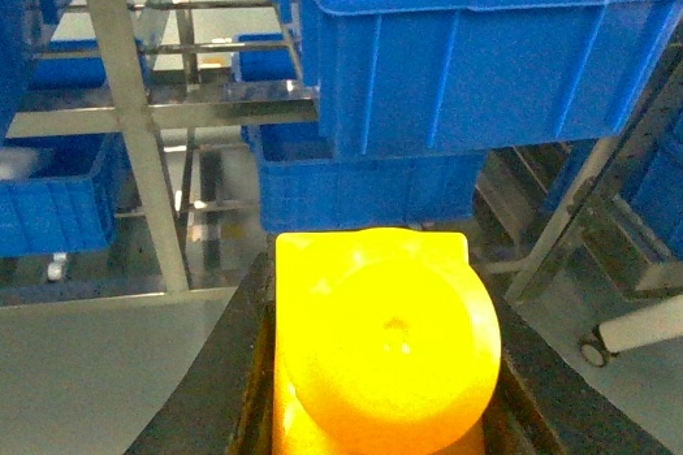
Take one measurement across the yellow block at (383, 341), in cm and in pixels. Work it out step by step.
Physical size ≈ 2.9 cm
Edge pixels: (276, 341), (500, 341)
Size in pixels = 500 - 276 = 224 px
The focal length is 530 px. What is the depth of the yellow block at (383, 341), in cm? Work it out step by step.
Distance from the camera = focal length × physical size / size in pixels = 530 × 2.9 / 224 = 6.9 cm
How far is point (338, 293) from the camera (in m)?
0.067
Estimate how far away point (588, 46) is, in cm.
46.8
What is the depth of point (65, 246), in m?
0.953
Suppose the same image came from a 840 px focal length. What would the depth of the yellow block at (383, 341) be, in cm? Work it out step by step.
Distance from the camera = focal length × physical size / size in pixels = 840 × 2.9 / 224 = 10.9 cm
